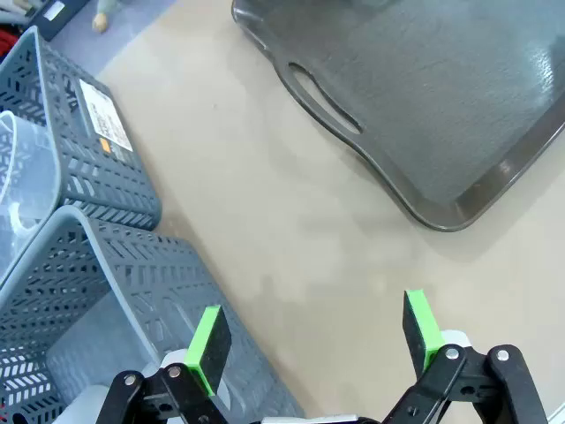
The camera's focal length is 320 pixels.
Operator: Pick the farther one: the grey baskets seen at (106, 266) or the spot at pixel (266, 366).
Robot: The spot at pixel (266, 366)
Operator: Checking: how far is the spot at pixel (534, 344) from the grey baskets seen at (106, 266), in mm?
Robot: 315 mm
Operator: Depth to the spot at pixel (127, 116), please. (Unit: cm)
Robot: 30.6 cm
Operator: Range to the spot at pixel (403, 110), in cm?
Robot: 23.6 cm
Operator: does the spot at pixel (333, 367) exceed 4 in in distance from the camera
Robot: Yes
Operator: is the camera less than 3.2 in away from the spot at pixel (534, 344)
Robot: No
